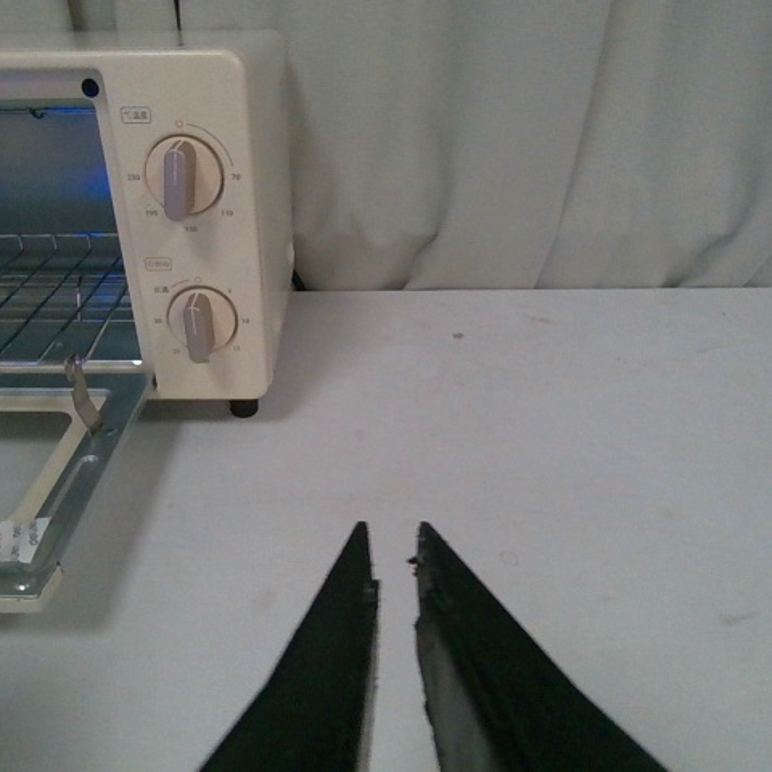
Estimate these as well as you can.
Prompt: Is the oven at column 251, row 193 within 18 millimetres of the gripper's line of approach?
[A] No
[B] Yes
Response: A

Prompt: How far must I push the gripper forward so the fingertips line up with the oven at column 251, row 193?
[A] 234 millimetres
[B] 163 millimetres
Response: A

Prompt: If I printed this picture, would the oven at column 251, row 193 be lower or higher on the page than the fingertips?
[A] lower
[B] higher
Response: B

